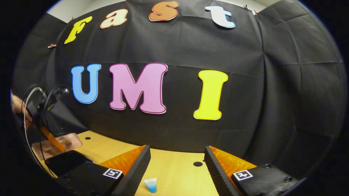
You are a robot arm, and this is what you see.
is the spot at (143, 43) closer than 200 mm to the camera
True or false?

False

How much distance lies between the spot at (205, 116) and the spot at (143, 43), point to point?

620 mm

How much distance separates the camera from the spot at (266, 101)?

563 mm

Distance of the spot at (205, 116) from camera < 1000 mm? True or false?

True

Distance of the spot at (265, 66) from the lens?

560 mm

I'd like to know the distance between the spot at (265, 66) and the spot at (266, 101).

269 mm

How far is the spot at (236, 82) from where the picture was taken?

595 mm

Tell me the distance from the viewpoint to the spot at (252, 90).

593 mm

